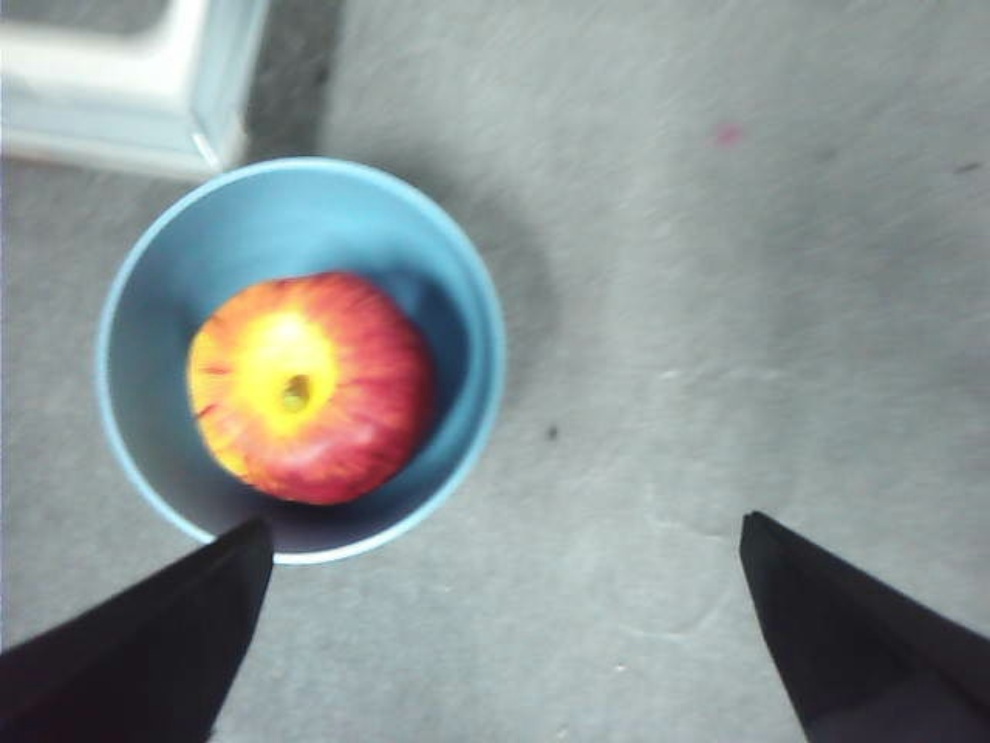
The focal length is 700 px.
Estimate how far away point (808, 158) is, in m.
0.267
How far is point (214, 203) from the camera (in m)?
0.219
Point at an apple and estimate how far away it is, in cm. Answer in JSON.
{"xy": [311, 372], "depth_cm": 19.8}
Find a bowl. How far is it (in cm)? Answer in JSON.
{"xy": [300, 215], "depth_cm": 23.9}
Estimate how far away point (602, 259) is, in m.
0.265
